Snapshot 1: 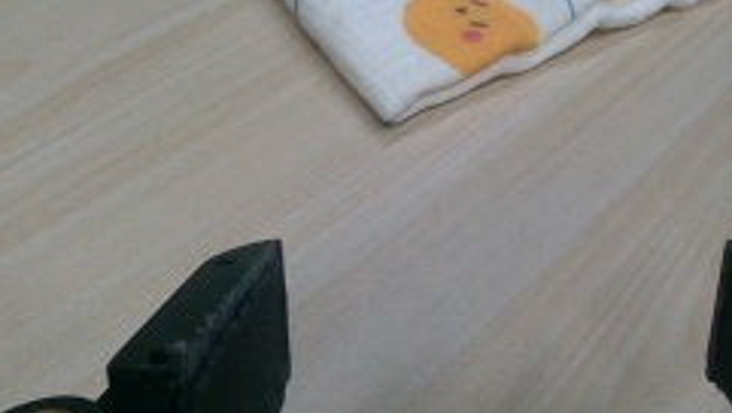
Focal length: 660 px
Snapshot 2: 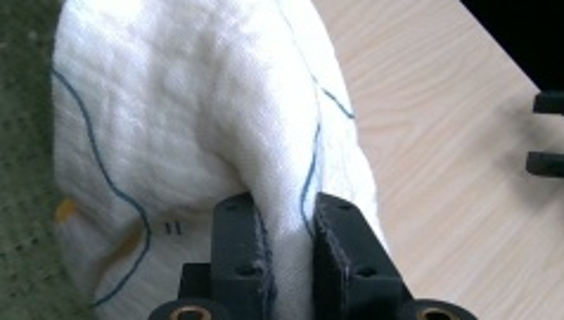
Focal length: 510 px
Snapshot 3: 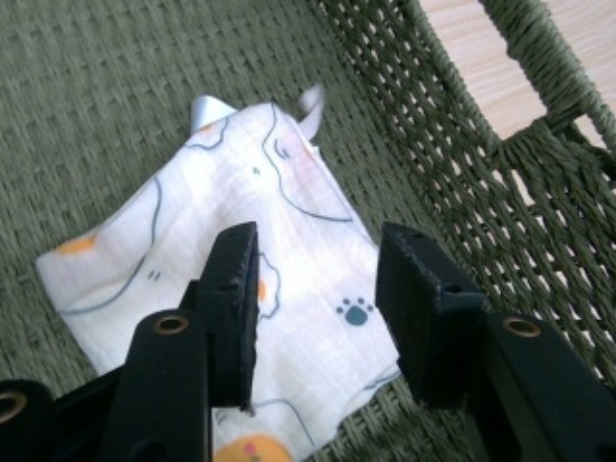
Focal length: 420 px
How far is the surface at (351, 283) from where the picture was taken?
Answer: About 211 millimeters.
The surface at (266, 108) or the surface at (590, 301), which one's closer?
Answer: The surface at (590, 301).
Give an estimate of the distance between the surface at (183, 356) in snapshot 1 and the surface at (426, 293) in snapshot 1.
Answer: About 76 millimeters.
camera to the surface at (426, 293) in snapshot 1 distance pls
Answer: About 138 millimeters.
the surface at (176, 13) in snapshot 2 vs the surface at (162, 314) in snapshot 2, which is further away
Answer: The surface at (176, 13) in snapshot 2.
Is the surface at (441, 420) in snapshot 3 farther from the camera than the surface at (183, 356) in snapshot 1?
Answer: Yes.
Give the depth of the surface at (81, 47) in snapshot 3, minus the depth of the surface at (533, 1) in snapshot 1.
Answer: 38 millimeters.
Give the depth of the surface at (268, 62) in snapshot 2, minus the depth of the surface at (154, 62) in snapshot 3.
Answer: -128 millimeters.
